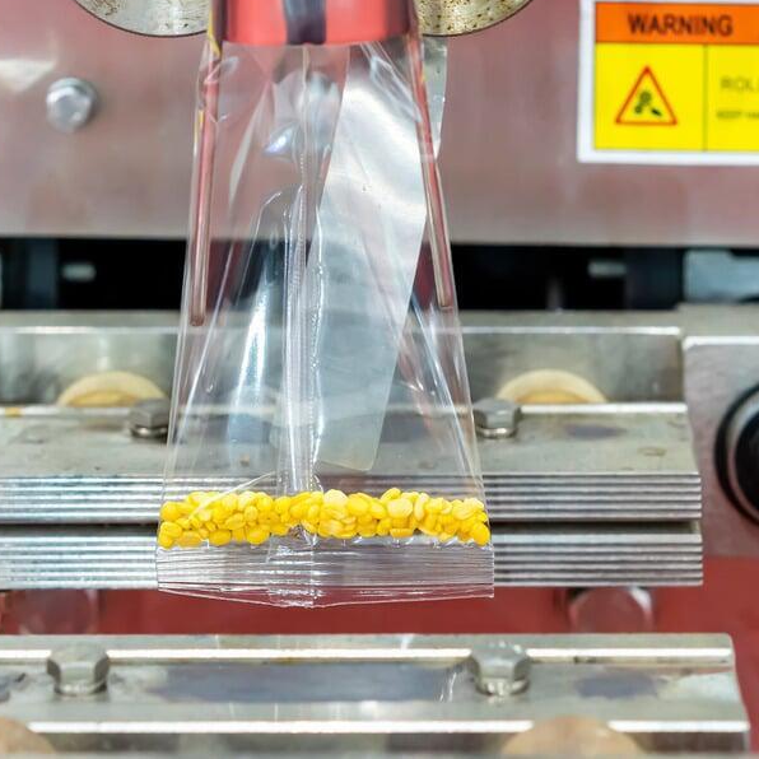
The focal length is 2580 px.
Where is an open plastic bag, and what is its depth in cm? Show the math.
Pixel: (319, 343)
Edge pixels: (313, 45), (327, 600)
Size in pixels = sqrt((327 - 313)^2 + (600 - 45)^2) = 555 px
Actual size ≈ 16.7 cm
Distance from the camera = focal length * actual size / size in pixels = 2580 * 16.7 / 555 = 77.6 cm
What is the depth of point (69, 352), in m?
0.90
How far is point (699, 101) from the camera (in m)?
0.91
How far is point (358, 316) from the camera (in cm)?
77.4
